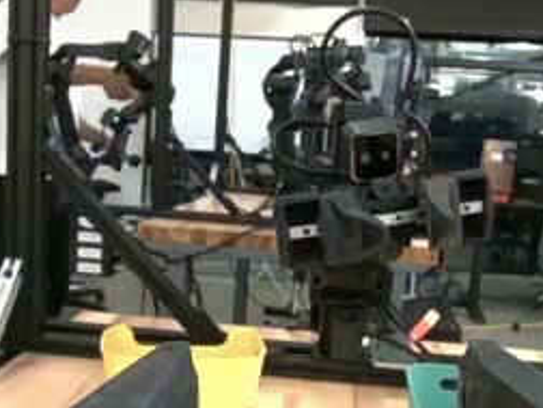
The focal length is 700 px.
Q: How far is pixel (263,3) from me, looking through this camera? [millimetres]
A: 3986 mm
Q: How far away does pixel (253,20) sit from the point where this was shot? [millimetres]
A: 4007 mm
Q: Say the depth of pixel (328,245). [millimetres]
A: 577 mm
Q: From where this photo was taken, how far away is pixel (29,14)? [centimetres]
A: 75.2 cm
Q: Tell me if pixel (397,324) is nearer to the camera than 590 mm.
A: No
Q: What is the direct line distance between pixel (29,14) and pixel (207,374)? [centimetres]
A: 42.3 cm
